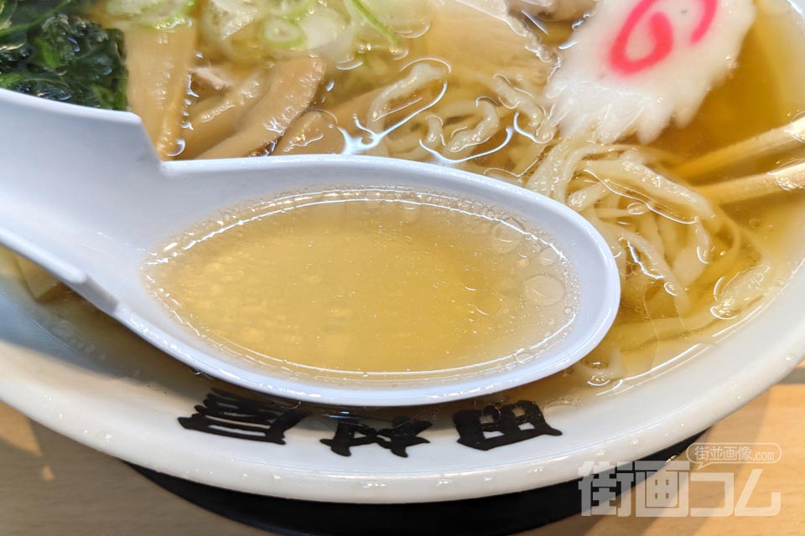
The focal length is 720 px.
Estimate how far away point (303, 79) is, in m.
0.138
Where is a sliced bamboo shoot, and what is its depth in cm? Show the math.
Location: (159, 79)
Edges: (159, 31), (163, 158)
Apparent size = sqrt((163 - 159)^2 + (158 - 31)^2) = 127 px
True size: about 2.4 cm
Distance = focal length * true size / apparent size = 720 * 2.4 / 127 = 13.6 cm
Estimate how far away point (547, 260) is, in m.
0.121
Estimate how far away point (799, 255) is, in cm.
12.4
